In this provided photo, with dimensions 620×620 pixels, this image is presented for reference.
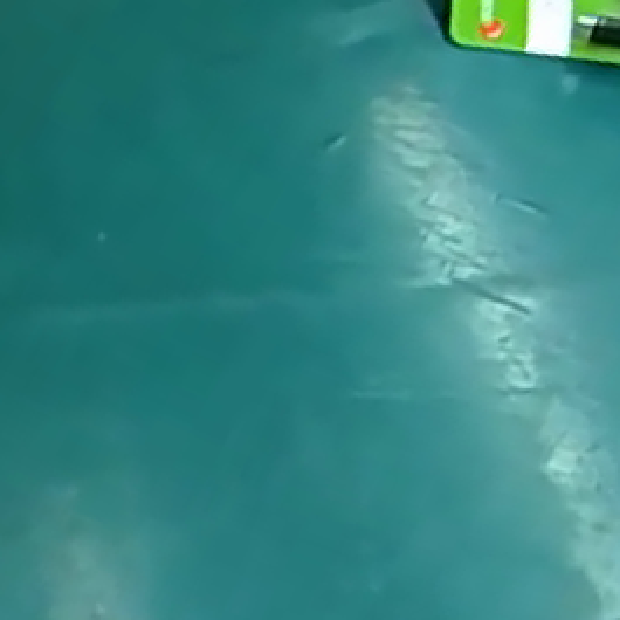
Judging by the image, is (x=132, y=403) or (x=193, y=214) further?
(x=193, y=214)

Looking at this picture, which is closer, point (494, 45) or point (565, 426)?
point (565, 426)

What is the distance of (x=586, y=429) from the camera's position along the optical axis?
397mm

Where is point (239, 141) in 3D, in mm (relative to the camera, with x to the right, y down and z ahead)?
(-23, -56, 473)

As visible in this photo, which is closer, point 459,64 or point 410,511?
point 410,511

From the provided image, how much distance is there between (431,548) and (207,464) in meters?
0.062

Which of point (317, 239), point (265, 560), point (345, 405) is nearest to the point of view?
point (265, 560)

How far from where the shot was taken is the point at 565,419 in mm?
399

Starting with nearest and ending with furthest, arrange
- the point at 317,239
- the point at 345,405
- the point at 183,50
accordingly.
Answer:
1. the point at 345,405
2. the point at 317,239
3. the point at 183,50

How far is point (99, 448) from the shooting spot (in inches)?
14.56

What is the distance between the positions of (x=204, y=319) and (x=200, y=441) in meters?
0.045

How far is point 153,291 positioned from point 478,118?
149 mm

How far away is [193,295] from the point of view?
0.414m

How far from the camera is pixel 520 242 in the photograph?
1.474 feet

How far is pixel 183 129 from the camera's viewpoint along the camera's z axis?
1.557ft

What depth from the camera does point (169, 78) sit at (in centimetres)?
49.5

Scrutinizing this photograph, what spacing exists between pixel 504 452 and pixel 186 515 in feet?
0.295

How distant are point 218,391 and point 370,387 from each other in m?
0.044

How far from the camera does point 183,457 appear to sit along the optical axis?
371 mm

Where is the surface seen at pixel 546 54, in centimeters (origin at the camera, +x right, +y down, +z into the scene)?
(8.8, -9.6, 53.2)

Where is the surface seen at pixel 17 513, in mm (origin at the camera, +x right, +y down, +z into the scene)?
(-72, 50, 353)

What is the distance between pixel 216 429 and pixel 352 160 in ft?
0.429

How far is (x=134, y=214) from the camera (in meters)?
0.440
